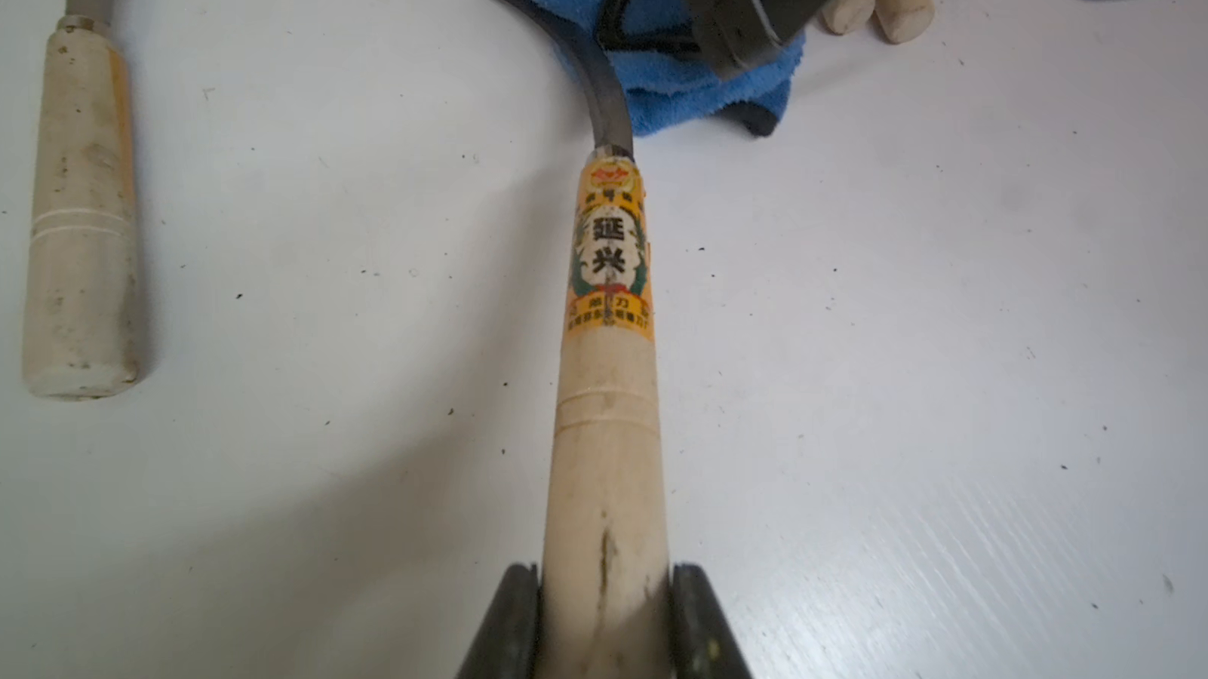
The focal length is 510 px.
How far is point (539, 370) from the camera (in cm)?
17.8
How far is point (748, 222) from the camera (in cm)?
21.6
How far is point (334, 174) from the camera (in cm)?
19.3
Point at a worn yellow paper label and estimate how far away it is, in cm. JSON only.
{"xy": [610, 286], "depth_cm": 11.2}
